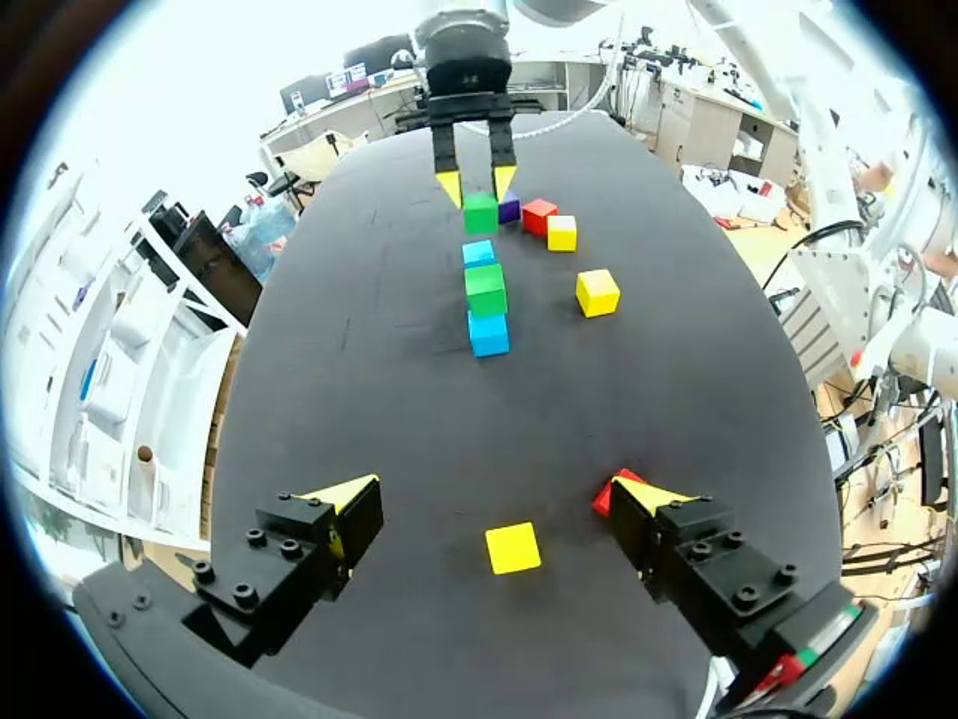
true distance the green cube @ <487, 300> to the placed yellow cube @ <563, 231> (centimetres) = 13.6
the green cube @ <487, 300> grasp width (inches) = 1.2
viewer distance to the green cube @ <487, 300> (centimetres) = 24.2
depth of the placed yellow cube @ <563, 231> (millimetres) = 306
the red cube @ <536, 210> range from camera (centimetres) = 32.7
